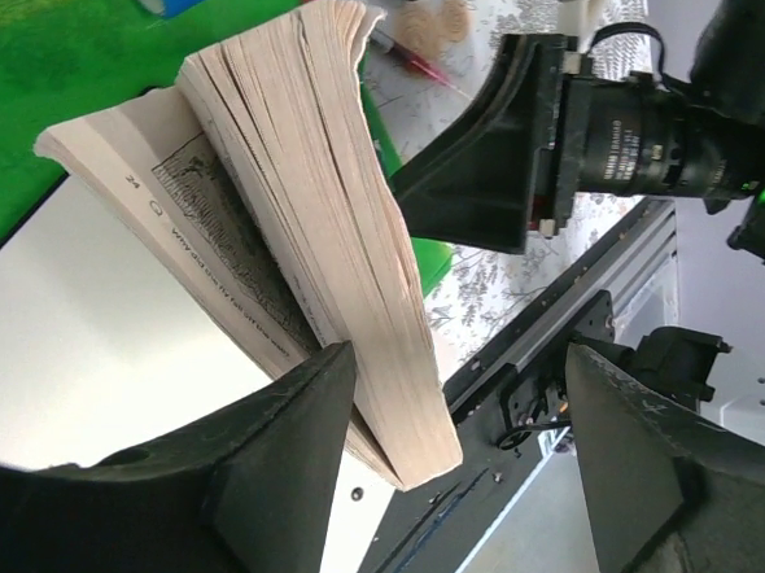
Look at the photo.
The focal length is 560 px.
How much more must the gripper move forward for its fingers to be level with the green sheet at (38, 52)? 0.124m
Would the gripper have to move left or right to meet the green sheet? left
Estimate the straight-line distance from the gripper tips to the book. 0.075m
